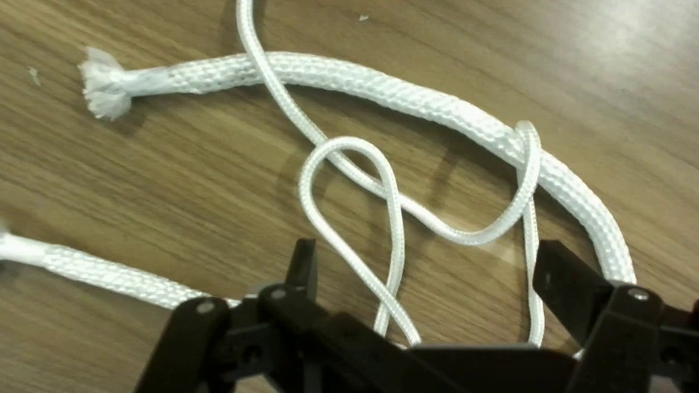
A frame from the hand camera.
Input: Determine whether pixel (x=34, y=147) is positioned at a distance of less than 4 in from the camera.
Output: no
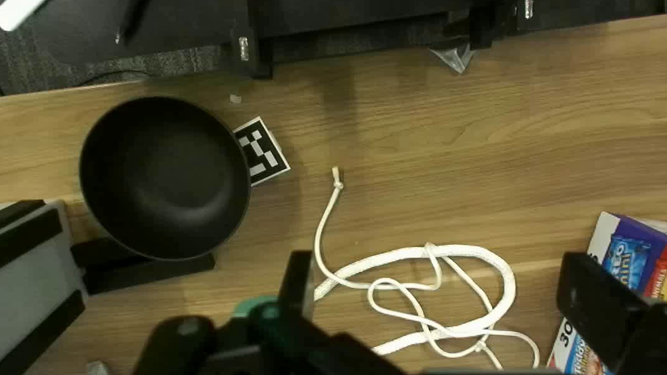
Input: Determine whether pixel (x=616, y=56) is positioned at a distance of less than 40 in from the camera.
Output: yes
